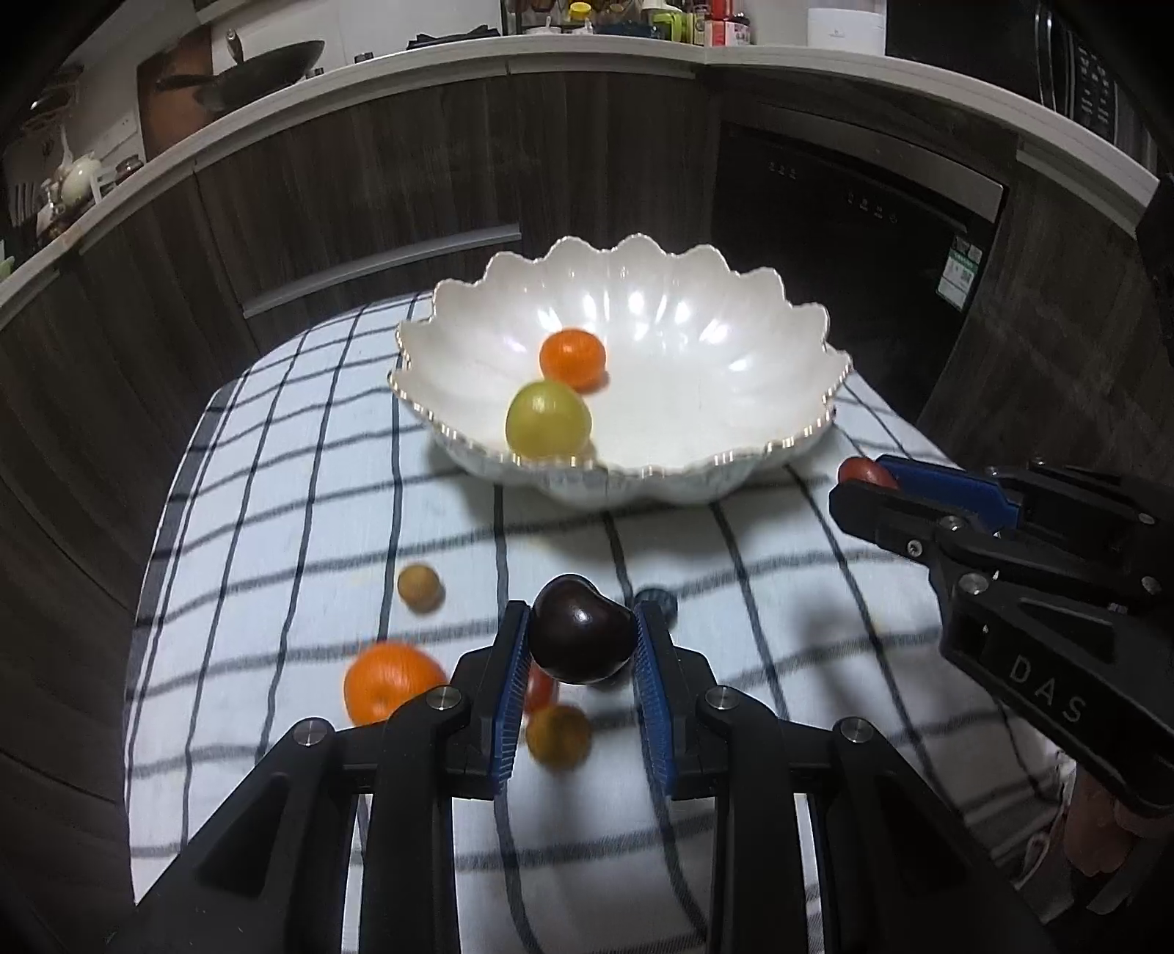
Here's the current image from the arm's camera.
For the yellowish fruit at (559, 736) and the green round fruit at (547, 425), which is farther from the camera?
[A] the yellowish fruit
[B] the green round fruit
B
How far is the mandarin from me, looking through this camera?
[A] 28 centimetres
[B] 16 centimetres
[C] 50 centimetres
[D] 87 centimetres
A
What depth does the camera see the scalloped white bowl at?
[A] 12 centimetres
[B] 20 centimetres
B
